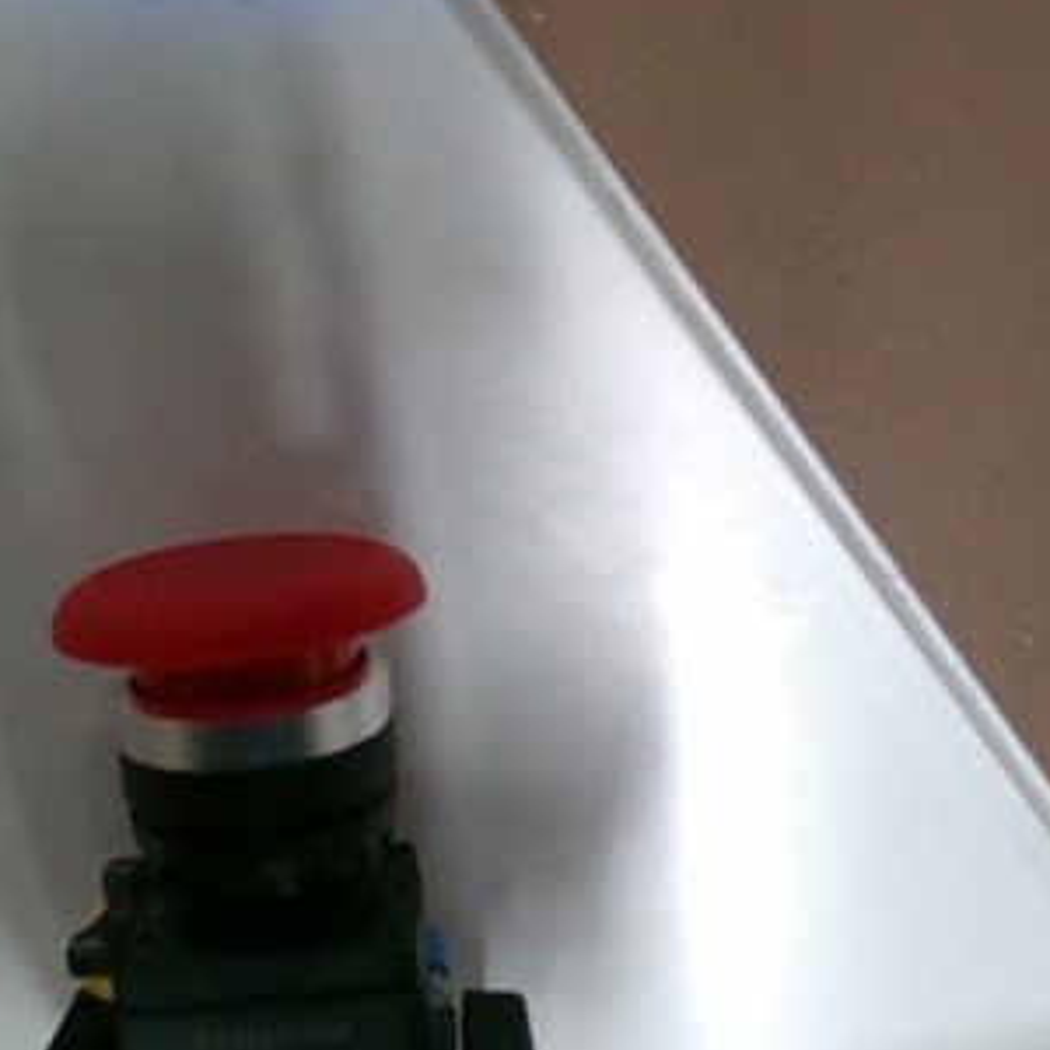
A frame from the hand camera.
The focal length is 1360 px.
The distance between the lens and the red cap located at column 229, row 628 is 13.3 centimetres.
